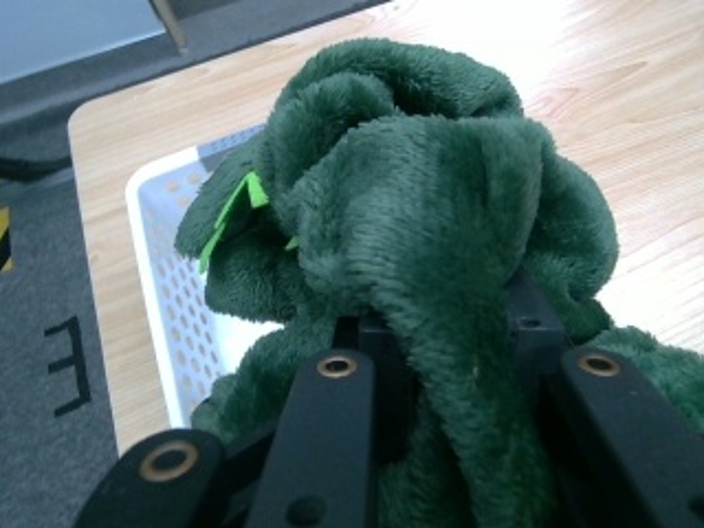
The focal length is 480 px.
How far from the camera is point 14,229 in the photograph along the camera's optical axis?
1.186 metres

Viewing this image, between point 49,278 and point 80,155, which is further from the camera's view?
point 49,278

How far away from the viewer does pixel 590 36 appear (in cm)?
41.9

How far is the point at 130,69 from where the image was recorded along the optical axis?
1374 mm

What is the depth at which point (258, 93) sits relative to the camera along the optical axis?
43.4 cm

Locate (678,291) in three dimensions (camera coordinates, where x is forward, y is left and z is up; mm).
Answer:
(299, -217, -18)

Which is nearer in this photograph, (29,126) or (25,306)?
(25,306)

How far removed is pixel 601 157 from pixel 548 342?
34.2 centimetres

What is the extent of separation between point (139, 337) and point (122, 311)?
27 millimetres

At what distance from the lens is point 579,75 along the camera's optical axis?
1.306 feet

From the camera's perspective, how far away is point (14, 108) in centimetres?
135.4

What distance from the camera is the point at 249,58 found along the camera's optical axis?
45.7 centimetres

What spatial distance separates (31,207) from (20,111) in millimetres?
337

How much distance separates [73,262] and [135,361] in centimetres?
92.8

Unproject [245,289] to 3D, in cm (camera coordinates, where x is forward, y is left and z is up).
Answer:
(13.9, 3.0, -0.7)

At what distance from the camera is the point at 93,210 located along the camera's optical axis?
1.291ft

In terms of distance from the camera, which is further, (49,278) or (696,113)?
(49,278)
